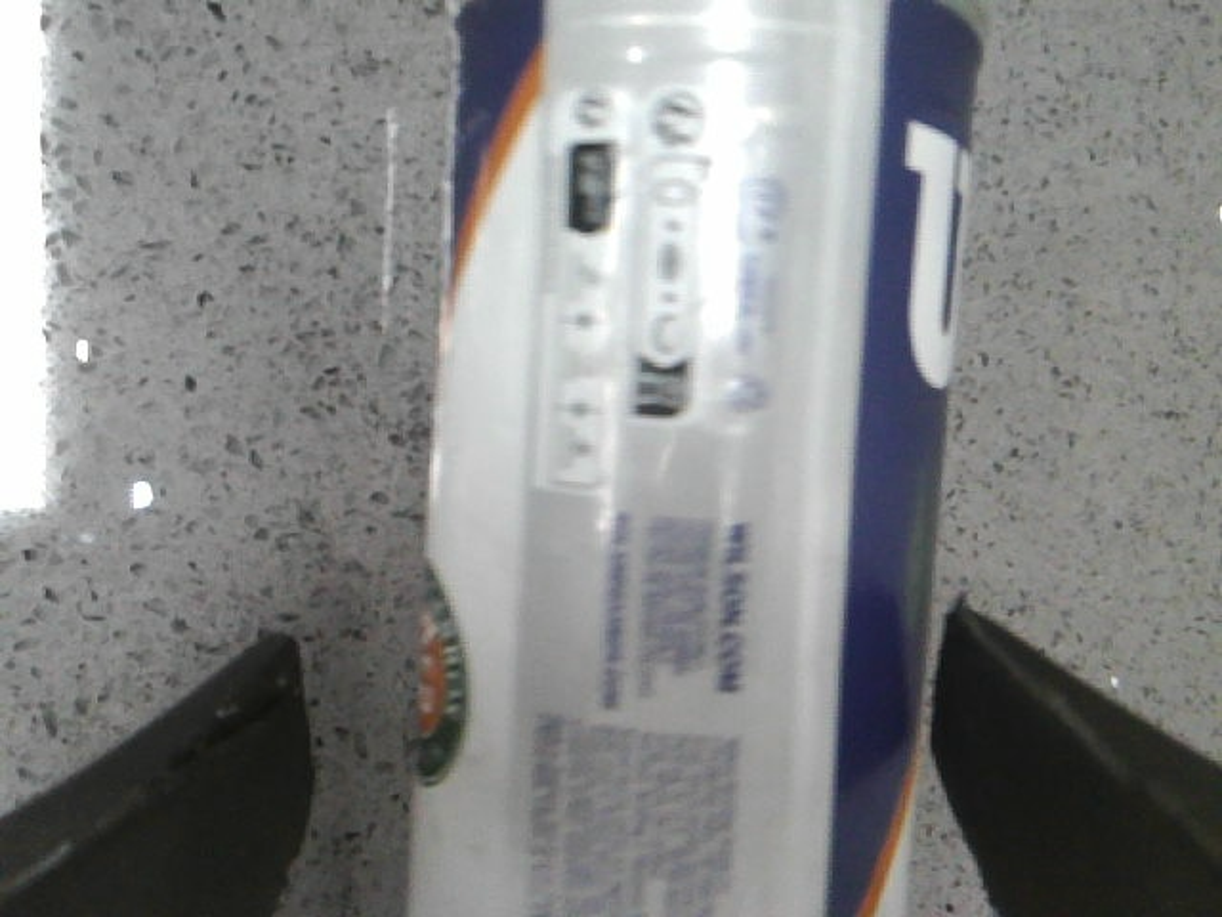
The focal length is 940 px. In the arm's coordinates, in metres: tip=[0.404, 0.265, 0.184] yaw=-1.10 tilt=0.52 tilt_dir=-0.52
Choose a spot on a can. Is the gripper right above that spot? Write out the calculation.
Can: pixel (701, 316)
Going straight down, the gripper lands at: (629, 694)
Offset right in the picture ≈ -0.007 m, after correcting for the viewing angle (in raw pixels, the point is right of the landing spot)
Offset up in the picture ≈ 0.045 m
Picture right, in the arm's axes = (cos(yaw), sin(yaw)) = (cos(-1.10), sin(-1.10)) = (0.454, -0.891)
Picture up, in the arm's axes = (-sin(yaw), cos(yaw)) = (0.891, 0.454)
Move = offset right × picture right + offset up × picture up = -0.007 × (0.454, -0.891) + 0.045 × (0.891, 0.454) = (0.037, 0.027) m
New position = tip + move = (0.404, 0.265) + (0.037, 0.027) = (0.441, 0.292) m
Distance to move = √(0.037² + 0.027²) = 0.046 m
Lined up (within 0.02 m)? 0.046 ≥ 0.02, so no
